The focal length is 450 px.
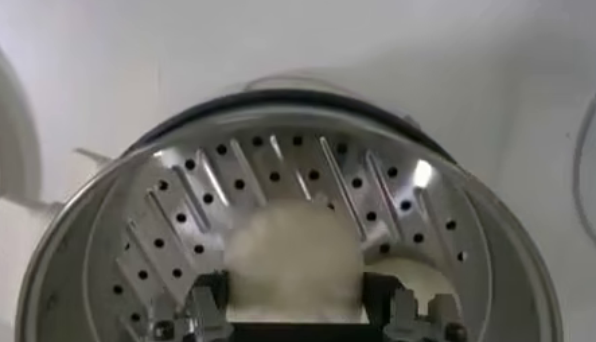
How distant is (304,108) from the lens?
204mm

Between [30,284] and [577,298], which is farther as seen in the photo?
[577,298]

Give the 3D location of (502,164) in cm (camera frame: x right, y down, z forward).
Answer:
(20.0, -0.6, 44.8)

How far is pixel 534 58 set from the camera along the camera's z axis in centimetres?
41.8

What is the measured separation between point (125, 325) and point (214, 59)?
0.767 ft

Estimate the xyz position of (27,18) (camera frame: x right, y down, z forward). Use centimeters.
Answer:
(-23.8, -13.4, 37.9)

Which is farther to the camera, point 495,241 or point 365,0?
point 365,0

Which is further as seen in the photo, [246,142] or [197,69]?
[197,69]

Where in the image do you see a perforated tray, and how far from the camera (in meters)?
(175, 217), 0.287 meters

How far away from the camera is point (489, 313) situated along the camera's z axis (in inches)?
12.09

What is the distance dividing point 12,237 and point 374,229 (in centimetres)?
21.5

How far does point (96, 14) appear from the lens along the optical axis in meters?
0.38

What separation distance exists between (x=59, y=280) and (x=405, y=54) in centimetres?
33.1

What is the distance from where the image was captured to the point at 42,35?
38.5 centimetres

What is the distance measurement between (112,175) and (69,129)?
0.25 meters

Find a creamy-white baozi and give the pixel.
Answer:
(292,260)

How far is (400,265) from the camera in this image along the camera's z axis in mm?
286

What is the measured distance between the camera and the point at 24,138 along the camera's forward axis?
411 millimetres

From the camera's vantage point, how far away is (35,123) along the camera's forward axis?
40.8 cm
